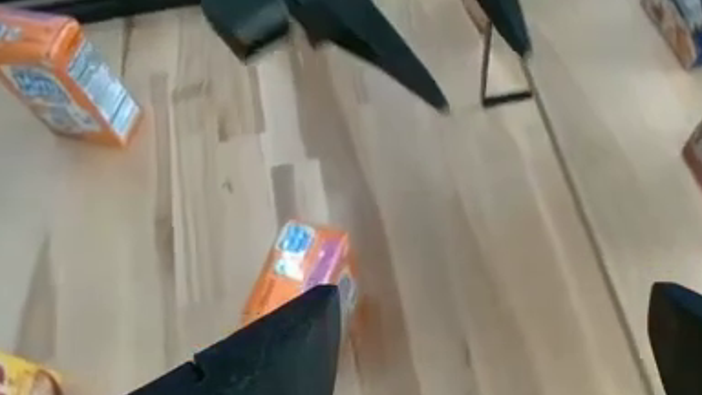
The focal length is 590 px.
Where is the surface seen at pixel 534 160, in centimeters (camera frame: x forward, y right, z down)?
(51.9, 16.7, -3.4)

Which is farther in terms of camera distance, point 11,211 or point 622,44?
point 11,211

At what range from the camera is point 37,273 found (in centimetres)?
53.3

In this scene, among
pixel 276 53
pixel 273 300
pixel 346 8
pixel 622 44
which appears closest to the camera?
pixel 346 8

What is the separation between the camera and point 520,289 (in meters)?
0.465

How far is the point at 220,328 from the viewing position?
1.597 feet

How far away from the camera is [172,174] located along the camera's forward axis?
0.562 m

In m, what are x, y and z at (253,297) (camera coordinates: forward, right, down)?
(0.362, -0.056, 0.059)

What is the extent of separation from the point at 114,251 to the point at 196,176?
92 millimetres

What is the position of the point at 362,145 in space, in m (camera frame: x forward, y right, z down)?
(0.551, 0.013, -0.048)

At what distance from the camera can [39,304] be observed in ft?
1.703

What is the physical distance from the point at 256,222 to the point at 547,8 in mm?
295

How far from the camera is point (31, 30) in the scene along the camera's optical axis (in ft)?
1.620

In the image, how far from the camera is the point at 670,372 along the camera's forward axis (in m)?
0.090

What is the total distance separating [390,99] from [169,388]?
0.517m

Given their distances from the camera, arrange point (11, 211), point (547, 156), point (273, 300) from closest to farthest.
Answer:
point (273, 300)
point (547, 156)
point (11, 211)

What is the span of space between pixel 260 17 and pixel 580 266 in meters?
0.331

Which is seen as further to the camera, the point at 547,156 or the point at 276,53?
the point at 276,53

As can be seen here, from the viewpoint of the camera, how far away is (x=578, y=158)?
349 millimetres

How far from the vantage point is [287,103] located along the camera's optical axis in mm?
585

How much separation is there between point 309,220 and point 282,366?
0.442 metres

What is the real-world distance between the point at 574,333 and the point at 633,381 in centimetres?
5.5

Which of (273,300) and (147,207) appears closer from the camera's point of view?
(273,300)
